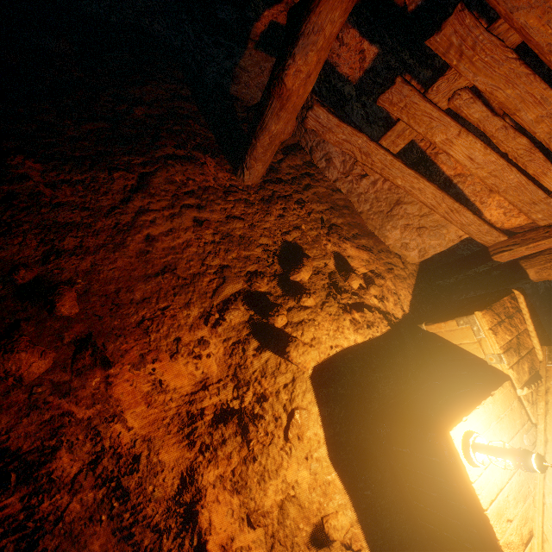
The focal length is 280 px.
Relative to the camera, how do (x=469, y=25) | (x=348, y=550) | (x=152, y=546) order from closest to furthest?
(x=469, y=25), (x=152, y=546), (x=348, y=550)

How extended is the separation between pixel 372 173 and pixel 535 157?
1.34 meters

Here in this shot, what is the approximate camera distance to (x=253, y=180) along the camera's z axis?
127 inches

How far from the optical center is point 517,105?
2076 millimetres

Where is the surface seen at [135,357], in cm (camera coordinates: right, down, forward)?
(-114, 66, 225)

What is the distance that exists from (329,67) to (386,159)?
1.16 meters

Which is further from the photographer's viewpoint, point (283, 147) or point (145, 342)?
point (283, 147)

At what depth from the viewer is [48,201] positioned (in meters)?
2.21

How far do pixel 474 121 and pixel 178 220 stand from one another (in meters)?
2.73

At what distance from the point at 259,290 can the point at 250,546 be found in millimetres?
2060

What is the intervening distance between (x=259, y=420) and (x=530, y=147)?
10.6 ft

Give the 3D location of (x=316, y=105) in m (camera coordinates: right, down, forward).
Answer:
(0.36, -1.54, 2.50)

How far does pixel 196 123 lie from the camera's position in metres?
3.21

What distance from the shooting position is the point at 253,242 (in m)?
3.05

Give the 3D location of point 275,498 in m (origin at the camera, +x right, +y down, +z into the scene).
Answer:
(0.00, 1.81, 2.24)

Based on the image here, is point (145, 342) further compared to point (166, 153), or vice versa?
point (166, 153)

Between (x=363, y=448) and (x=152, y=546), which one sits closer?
(x=152, y=546)

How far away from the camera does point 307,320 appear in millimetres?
2814

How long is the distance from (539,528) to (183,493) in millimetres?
2624

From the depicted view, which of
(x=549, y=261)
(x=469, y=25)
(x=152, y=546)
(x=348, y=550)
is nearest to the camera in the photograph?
(x=469, y=25)

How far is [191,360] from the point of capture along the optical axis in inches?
95.9

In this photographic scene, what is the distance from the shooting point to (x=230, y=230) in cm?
298

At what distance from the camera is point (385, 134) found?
2615 mm
